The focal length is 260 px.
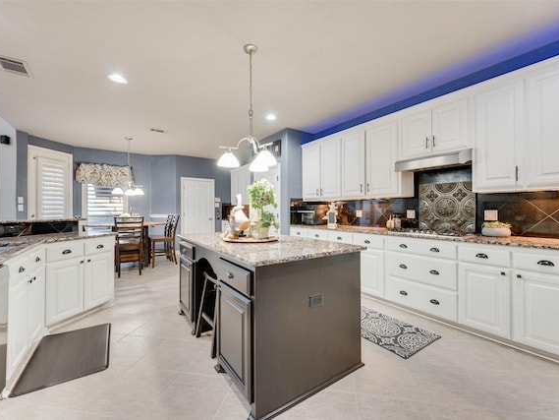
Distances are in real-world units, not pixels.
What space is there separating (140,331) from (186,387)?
108cm

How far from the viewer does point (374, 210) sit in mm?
4033

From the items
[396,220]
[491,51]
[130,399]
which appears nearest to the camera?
[130,399]

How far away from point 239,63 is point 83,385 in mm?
2926

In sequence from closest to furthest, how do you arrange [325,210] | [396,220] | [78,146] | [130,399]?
1. [130,399]
2. [396,220]
3. [325,210]
4. [78,146]

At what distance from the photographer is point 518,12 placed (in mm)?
1925

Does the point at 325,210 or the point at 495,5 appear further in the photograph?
the point at 325,210

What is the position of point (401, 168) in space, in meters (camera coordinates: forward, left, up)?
(3.19, -1.52, 0.51)

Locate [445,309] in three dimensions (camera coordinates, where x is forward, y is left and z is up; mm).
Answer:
(2558, -1665, -993)

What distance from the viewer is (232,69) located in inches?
107

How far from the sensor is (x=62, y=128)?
4.75 metres

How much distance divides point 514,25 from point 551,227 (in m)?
1.82

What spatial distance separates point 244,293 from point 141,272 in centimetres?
411

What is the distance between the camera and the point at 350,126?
4272mm

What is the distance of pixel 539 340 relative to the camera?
6.48 feet

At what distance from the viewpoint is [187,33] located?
2.18m

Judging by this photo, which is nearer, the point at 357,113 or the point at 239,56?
the point at 239,56

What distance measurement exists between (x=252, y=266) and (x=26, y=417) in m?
1.59

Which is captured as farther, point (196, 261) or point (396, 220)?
point (396, 220)

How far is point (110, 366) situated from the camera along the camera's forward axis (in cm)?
202

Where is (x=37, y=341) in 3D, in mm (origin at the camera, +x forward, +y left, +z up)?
(2333, 2116, -1154)

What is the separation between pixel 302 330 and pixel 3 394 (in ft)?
6.40

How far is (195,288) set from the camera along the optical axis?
2.55 m
